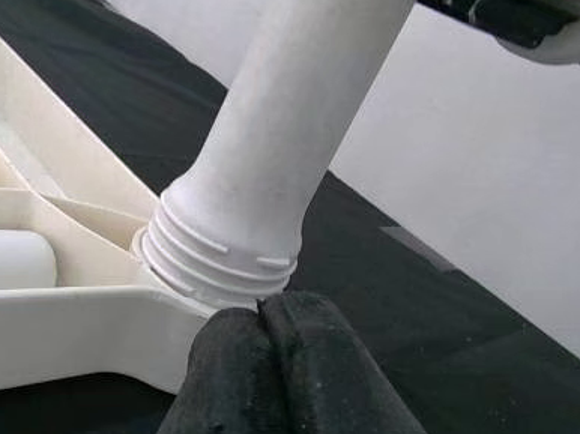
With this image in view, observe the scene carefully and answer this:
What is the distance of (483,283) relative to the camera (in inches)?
19.85

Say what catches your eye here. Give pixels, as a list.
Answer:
- threads (218, 248)

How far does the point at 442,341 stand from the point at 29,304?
294mm

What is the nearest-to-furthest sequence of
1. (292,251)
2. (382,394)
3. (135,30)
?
(382,394) < (292,251) < (135,30)

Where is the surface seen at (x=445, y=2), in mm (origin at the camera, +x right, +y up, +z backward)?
(46, 65, -198)

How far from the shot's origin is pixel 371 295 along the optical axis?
425mm

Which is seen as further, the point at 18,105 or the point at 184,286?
the point at 18,105

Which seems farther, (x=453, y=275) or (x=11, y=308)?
(x=453, y=275)

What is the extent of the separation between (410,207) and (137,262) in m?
0.35

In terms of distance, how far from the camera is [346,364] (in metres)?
0.07

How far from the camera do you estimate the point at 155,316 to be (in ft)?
0.69

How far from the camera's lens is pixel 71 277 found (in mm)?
235

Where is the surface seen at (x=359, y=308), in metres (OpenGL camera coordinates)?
(0.044, -0.059, -0.399)

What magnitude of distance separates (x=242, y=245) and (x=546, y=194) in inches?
12.82

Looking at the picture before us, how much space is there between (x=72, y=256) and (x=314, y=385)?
19.0 centimetres

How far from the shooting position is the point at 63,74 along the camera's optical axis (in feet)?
1.67

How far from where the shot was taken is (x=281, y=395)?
0.07 metres

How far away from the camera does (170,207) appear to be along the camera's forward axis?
0.732 ft
